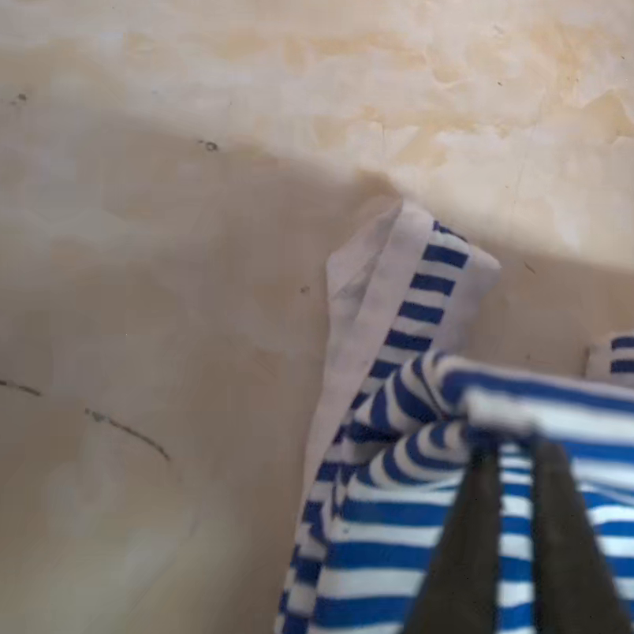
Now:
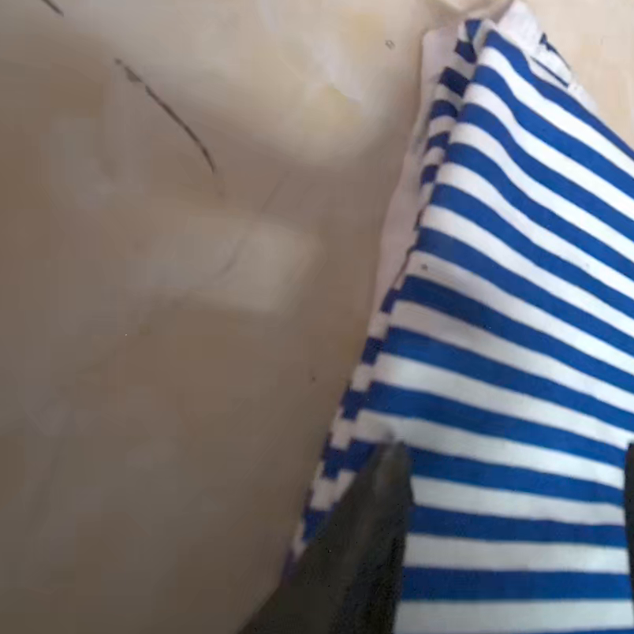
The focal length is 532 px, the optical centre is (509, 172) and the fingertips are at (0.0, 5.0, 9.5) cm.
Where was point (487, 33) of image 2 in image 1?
[383, 239]
